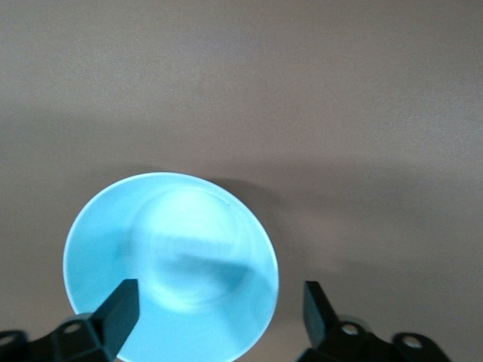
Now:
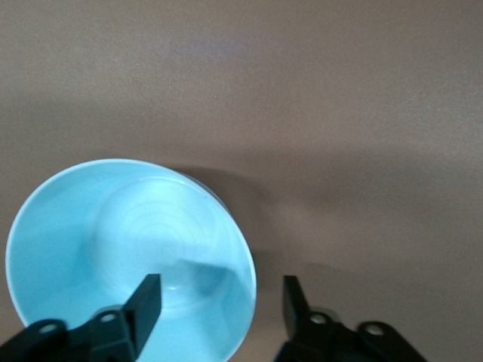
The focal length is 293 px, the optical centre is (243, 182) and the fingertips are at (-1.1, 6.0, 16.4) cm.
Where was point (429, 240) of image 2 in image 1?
[425, 241]
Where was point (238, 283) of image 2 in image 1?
[258, 281]
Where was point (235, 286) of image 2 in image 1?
[256, 283]
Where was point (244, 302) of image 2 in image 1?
[266, 298]
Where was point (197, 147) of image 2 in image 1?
[222, 161]
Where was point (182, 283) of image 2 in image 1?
[207, 280]
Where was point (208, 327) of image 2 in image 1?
[232, 321]
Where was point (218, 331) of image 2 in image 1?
[241, 324]
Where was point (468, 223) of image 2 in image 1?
[458, 227]
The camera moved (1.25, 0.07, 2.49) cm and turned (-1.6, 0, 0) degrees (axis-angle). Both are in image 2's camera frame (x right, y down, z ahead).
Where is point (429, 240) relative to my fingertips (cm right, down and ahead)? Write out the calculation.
In image 1: (425, 241)
Lens distortion: small
Corrected for the turn = (425, 241) rotated by (1.6, 0, 0) degrees = (424, 233)
Disparity in y = 233 - 240 = -7 px, too small to triangulate
Depth by eye ≈ 16.8 cm
Right of the camera ≈ 10.8 cm
Down from the camera ≈ 3.4 cm
From the fingertips = (right, down, depth) - fingertips = (10.8, 3.4, 16.8) - (-1.1, 6.0, 16.4) = (11.9, -2.6, 0.4) cm
Between the fingers? no
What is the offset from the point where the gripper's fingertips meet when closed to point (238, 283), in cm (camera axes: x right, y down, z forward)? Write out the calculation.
In image 1: (258, 281)
Lens distortion: small
Corrected for the turn = (258, 281) rotated by (1.6, 0, 0) degrees = (258, 272)
Disparity in x = 258 - 238 = 20 px
Pixels from centre = 258 - 243 = 15 px
Depth = (focal length × move right - pixels from centre × move ahead) / disparity = (293 × 1.25 - 15 × 2.49) / 20 = (366.25 - 37.35) / 20 = 328.9 / 20 = 16.4 cm
Right of the camera = (x - centre x) × depth / focal length = (238 - 243) × 16.4 / 293 = -0.3 cm
Down from the camera = (y - centre y) × depth / focal length = (283 - 182) × 16.4 / 293 = 5.7 cm
From the fingertips = (right, down, depth) - fingertips = (-0.3, 5.7, 16.4) - (-1.1, 6.0, 16.4) = (0.8, -0.3, 0.0) cm
Between the fingers? yes
